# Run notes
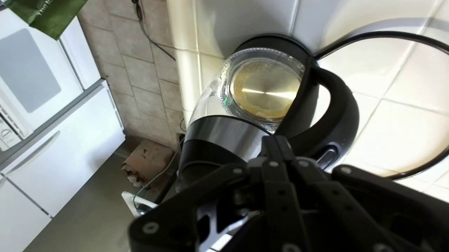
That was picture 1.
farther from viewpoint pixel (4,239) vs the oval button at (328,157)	Pixel (4,239).
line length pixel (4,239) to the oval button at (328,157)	2.399 m.
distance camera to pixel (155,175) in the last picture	2.451 m.
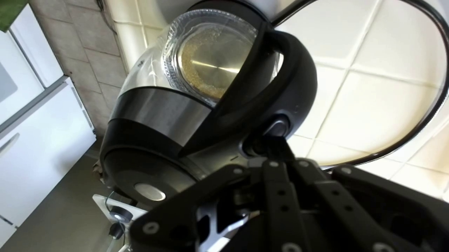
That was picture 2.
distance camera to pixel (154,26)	0.394 m.
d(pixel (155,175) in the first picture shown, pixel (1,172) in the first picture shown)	1.127 m.
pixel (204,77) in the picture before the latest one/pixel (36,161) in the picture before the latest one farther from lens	Pixel (36,161) in the picture before the latest one.
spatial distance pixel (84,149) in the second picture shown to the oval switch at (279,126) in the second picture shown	2.731 m.
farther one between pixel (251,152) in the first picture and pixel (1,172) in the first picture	Pixel (1,172) in the first picture.
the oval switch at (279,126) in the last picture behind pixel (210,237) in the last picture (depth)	0.070 m.
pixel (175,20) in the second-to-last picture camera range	0.435 m.
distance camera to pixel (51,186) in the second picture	2.219 m.
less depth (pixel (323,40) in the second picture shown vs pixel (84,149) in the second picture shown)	Pixel (323,40) in the second picture shown.
